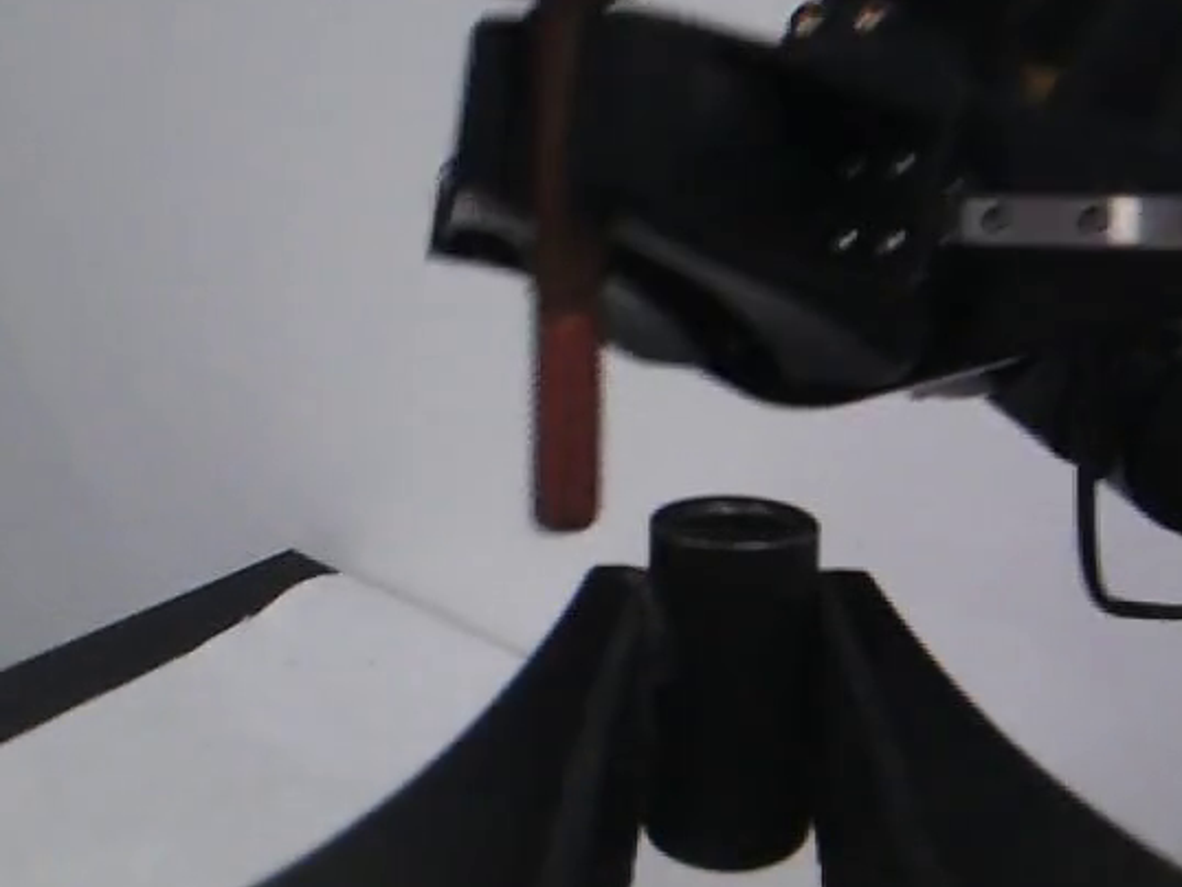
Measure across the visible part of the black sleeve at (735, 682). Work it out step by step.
Real size ~ 3.5 cm
Edges: (734, 870), (737, 497)
Size in pixels = sqrt((737 - 734)**2 + (870 - 497)**2) = 373 px
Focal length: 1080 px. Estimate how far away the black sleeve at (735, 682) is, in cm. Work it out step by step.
Depth = focal length * real size / size in pixels = 1080 * 3.5 / 373 = 10.1 cm
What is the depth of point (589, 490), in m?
0.131
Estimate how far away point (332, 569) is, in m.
0.856
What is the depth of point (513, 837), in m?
0.068
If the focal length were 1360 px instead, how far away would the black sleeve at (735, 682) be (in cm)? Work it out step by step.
Depth = focal length * real size / size in pixels = 1360 * 3.5 / 373 = 12.8 cm
